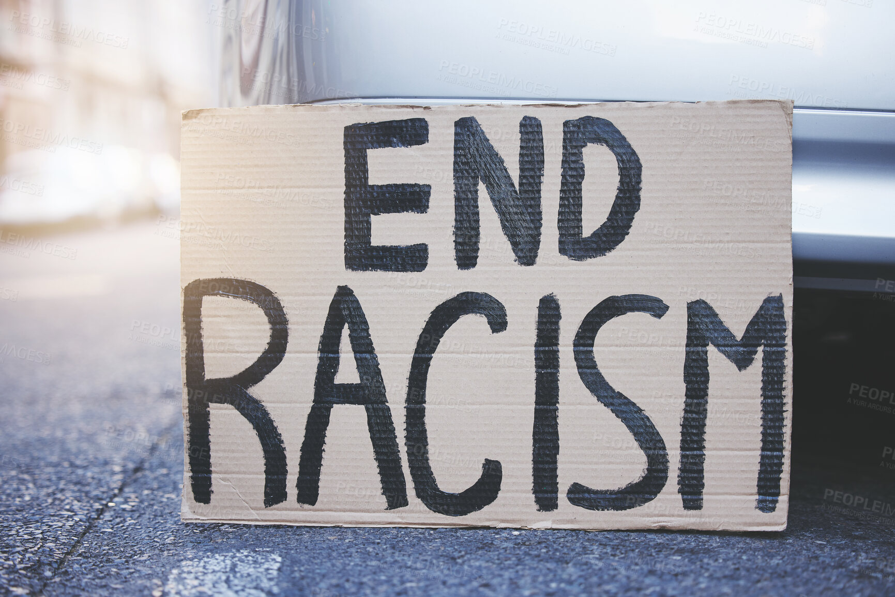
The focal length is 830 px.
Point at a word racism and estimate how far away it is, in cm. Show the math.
Position in the image: (492, 308)
Edge pixels: (188, 330), (783, 339)
Size in pixels = √((783 − 188)² + (339 − 330)²) = 595 px
Actual size ≈ 58.2 cm
Depth = focal length × actual size / size in pixels = 830 × 58.2 / 595 = 81.2 cm
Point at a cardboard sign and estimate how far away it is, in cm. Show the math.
Position in the image: (488, 316)
Edge pixels: (184, 316), (788, 316)
Size in pixels = 788 − 184 = 604 px
Actual size ≈ 59.0 cm
Depth = focal length × actual size / size in pixels = 830 × 59.0 / 604 = 81.1 cm
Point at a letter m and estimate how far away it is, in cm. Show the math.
Position in the image: (699, 393)
Edge pixels: (699, 509), (765, 298)
Size in pixels = √((765 − 699)² + (509 − 298)²) = 221 px
Actual size ≈ 21.2 cm
Depth = focal length × actual size / size in pixels = 830 × 21.2 / 221 = 79.6 cm
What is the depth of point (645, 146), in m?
0.810
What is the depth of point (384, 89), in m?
0.811
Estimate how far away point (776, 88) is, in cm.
79.7
